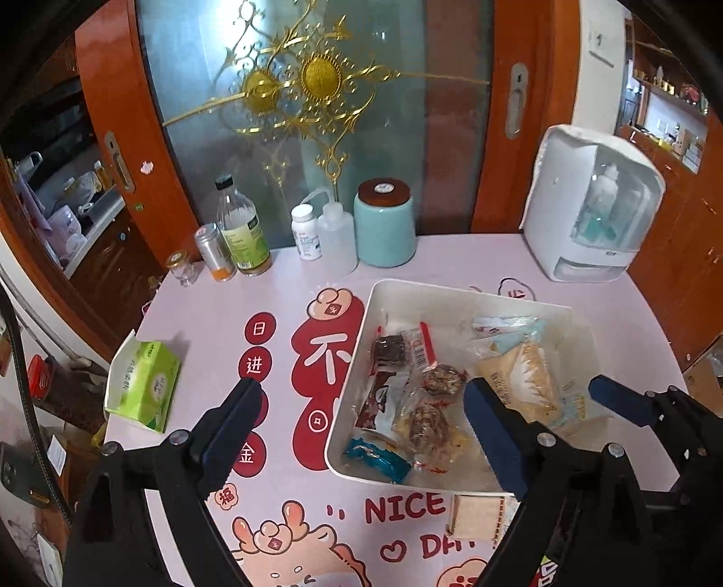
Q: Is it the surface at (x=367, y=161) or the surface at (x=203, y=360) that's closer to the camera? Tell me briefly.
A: The surface at (x=203, y=360).
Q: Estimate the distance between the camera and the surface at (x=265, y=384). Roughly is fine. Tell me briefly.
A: 0.36 meters, roughly.
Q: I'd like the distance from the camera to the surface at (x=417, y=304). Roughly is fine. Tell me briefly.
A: 0.37 meters, roughly.
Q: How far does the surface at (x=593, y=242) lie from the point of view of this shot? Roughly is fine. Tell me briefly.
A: 0.35 meters from the camera.
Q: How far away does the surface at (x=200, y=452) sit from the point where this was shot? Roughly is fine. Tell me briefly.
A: Close to 0.06 meters.
